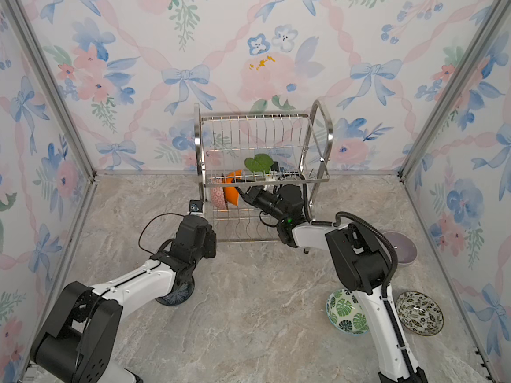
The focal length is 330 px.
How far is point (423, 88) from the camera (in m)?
1.007
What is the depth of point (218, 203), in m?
1.007
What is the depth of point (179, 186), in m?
1.194
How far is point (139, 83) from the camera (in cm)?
99.8
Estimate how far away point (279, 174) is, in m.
0.961
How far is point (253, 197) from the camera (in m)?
0.922
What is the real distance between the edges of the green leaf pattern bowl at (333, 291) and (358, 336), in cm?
12.9
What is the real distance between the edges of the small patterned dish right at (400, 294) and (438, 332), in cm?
12.1
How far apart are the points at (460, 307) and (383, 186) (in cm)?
45.5
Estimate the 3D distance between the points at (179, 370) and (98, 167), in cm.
80.2
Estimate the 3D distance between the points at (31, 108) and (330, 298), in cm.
97.0
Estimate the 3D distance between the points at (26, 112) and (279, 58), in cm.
71.5
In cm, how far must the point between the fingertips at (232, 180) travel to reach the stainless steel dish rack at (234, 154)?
23.9
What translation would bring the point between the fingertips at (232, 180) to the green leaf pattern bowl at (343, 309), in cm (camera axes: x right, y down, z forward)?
30.1, 36.0, -10.0
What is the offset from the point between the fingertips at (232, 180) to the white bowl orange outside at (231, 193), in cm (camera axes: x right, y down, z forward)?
-0.3, 4.1, -0.1
